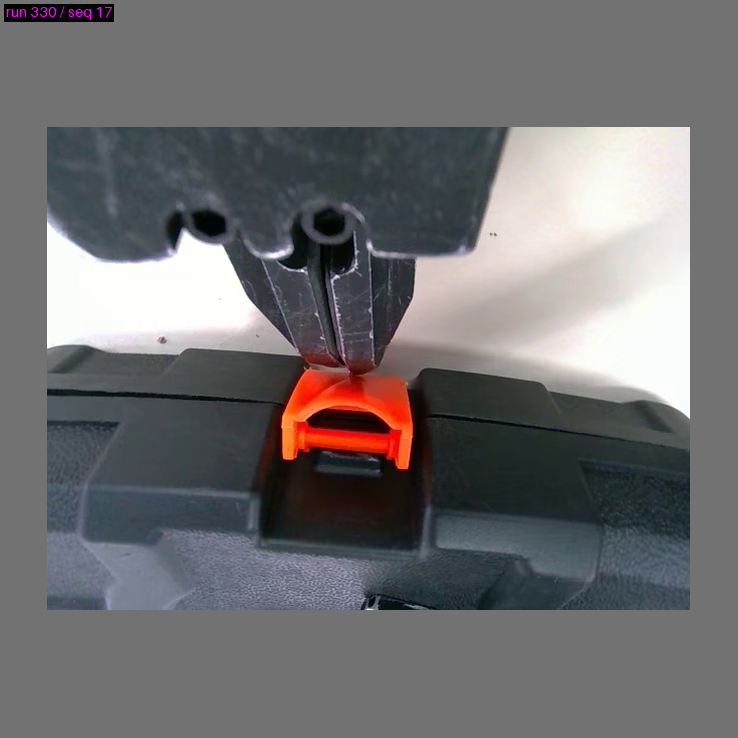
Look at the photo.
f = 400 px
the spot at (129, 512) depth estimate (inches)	3
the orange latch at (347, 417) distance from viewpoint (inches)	3
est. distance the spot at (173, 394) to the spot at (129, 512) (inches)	1
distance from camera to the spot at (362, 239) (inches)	2
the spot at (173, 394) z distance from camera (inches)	4
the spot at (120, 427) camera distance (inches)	3
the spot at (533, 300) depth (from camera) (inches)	4
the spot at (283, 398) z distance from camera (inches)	4
